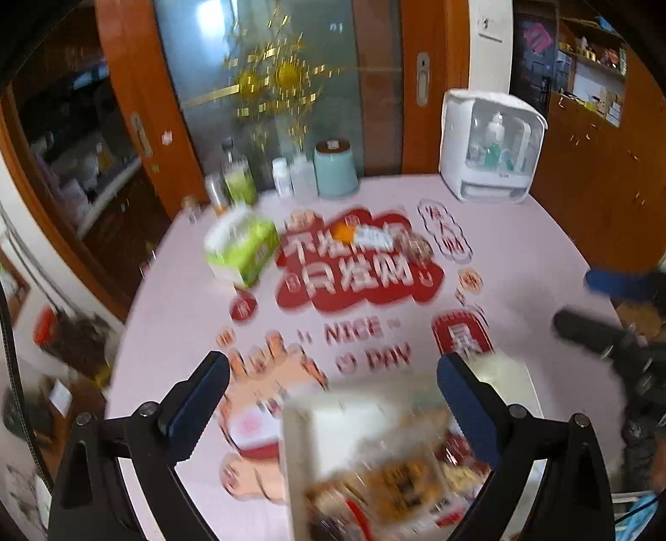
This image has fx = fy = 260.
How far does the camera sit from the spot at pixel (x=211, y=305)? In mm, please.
Close to 480 mm.
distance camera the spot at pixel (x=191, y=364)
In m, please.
It's roughly 0.397 m from the lens.
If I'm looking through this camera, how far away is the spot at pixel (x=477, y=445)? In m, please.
Looks like 0.065 m.
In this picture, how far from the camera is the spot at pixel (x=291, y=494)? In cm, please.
Roughly 20.3 cm.
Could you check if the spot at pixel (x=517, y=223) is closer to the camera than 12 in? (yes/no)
no
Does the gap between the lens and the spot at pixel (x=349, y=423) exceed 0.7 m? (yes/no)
no
